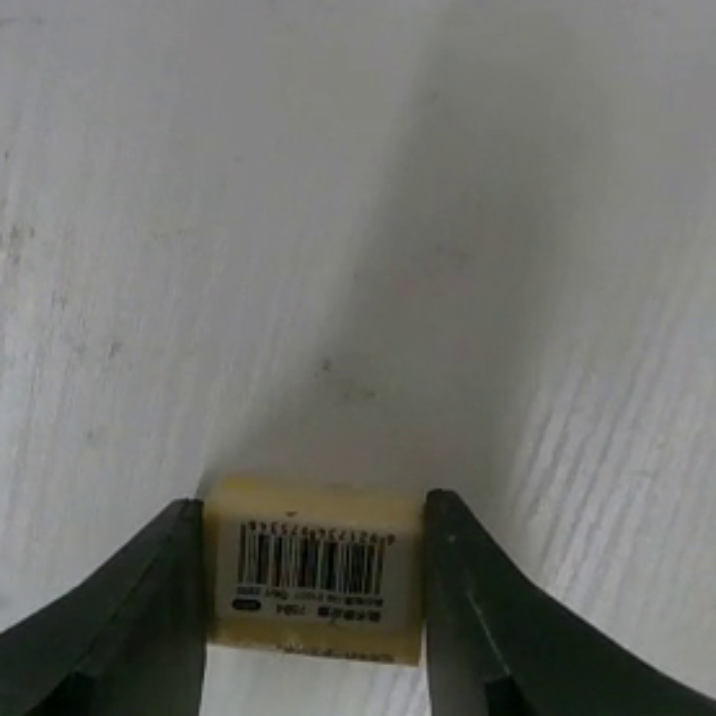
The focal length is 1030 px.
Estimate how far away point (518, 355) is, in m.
0.14
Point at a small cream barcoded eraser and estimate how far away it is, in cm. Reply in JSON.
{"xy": [311, 562], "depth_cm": 14.1}
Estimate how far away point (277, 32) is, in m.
0.13
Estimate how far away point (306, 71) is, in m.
0.14
